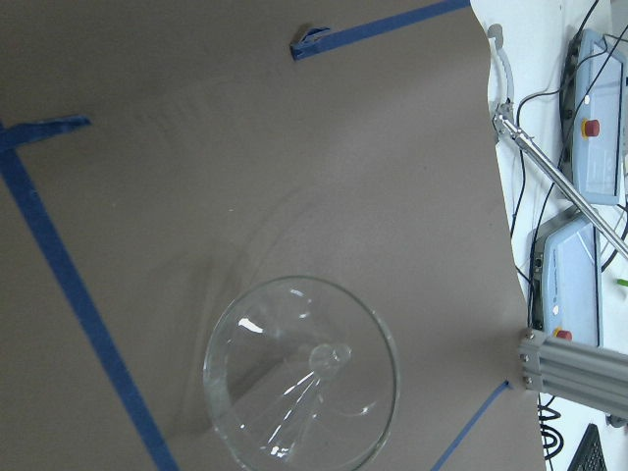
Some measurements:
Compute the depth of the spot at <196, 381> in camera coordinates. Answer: 273 mm
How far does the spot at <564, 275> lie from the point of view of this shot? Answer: 732 mm
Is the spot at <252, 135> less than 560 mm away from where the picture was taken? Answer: yes
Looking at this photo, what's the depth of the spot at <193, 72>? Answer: 259 mm
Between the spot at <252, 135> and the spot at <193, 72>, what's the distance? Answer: 47 mm
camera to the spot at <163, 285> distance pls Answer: 256 mm
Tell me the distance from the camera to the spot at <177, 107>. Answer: 254 mm
